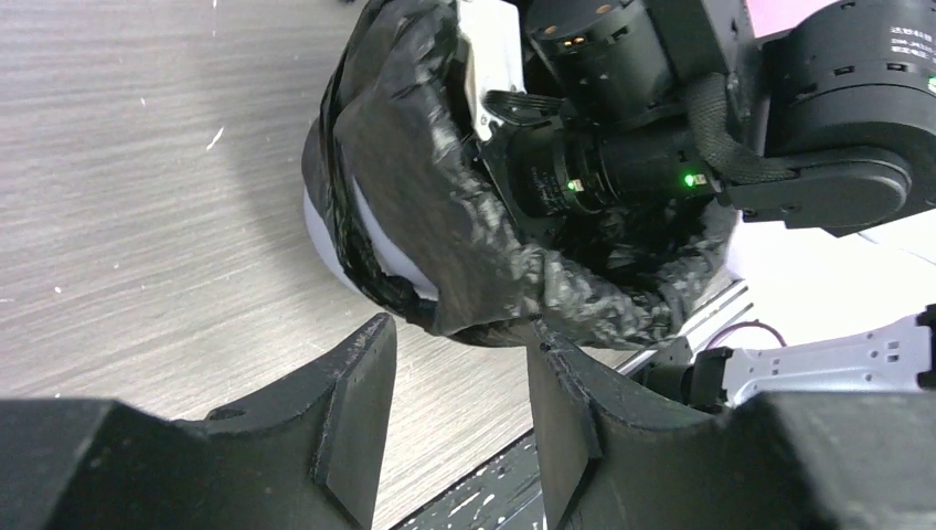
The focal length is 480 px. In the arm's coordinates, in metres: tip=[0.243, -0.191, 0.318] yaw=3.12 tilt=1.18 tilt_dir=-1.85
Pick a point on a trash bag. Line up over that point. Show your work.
Trash bag: pixel (424, 192)
Where the gripper would land: (274, 360)
Gap right in the picture ≈ 0.007 m
Gap up in the picture ≈ 0.060 m
Picture right, in the arm's axes = (cos(yaw), sin(yaw)) = (cos(3.12), sin(3.12)) = (-1.000, 0.022)
Picture up, in the arm's axes = (-sin(yaw), cos(yaw)) = (-0.022, -1.000)
Move = gap right · picture right + gap up · picture up = 0.007 · (-1.000, 0.022) + 0.060 · (-0.022, -1.000) = (-0.008, -0.060) m
New position = tip + move = (0.243, -0.191) + (-0.008, -0.060) = (0.235, -0.251) m
Distance to move = √((-0.008)² + (-0.060)²) = 0.061 m
Already lined up (within 0.02 m)? 0.061 ≥ 0.02, so no
